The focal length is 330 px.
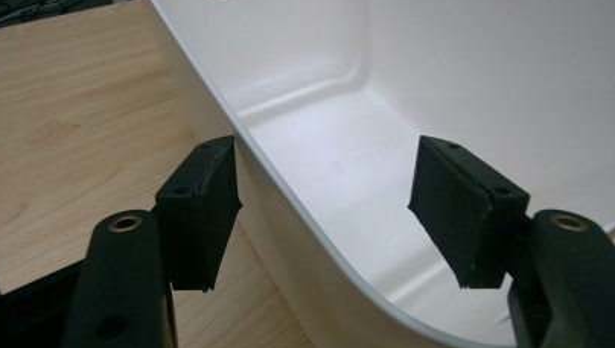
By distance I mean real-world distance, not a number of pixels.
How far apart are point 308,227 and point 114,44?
0.355 meters

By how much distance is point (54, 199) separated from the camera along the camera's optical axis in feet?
0.771

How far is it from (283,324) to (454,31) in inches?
9.42

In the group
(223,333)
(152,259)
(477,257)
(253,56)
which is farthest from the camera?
(253,56)

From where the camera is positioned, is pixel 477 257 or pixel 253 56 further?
pixel 253 56

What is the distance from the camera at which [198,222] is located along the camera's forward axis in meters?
0.078

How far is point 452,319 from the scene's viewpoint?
0.653ft

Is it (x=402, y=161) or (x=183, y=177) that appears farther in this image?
(x=402, y=161)

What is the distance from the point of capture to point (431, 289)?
0.209 meters

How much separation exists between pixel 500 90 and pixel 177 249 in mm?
242

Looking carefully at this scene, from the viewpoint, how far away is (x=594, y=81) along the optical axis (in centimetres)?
19.6

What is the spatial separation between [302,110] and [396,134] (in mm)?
84

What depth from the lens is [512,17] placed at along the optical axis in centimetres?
21.9

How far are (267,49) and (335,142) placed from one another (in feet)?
0.332

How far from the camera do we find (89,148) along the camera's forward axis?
0.263 meters

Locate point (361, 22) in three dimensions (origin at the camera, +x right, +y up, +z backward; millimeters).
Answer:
(48, 136, -294)

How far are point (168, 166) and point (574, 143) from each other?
28.3 cm

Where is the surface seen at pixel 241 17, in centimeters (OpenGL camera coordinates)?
(-5.3, 12.6, -26.4)

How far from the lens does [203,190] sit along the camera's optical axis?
0.262 ft

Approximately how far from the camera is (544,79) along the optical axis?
0.701 feet

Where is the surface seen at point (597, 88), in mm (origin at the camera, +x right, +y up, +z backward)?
(173, 51, -196)

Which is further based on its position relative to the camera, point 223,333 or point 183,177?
point 223,333

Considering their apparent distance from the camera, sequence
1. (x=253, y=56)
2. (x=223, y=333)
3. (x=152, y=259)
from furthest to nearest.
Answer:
(x=253, y=56), (x=223, y=333), (x=152, y=259)
